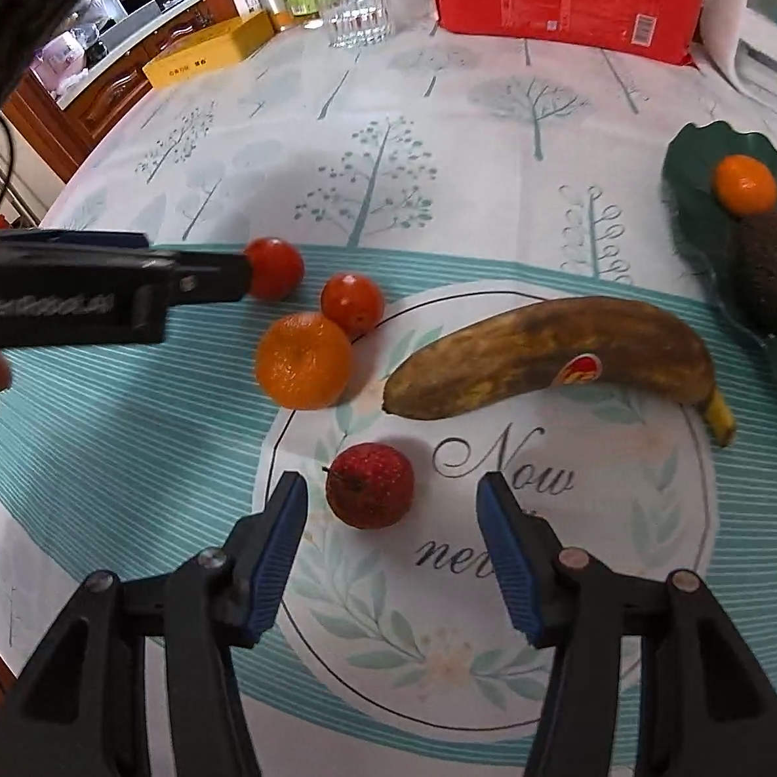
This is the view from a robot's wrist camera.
Input: If a robot misplaced the browned banana onto the bumpy red fruit @ <368, 484>'s location, which direction in the image fixes it, left or right?
Output: Right
Input: Suppose the picture is drawn on a screen starting at its top row. Which shows up first, the bumpy red fruit @ <368, 484> or the browned banana?
Output: The browned banana
Input: Which way in the image would the bumpy red fruit @ <368, 484> need to slide to cover the browned banana, right or left?
Output: Right
Input: Would shoving the dark green leaf-shaped dish @ <692, 147> rightward bring it closer to the middle of the picture?
Output: No
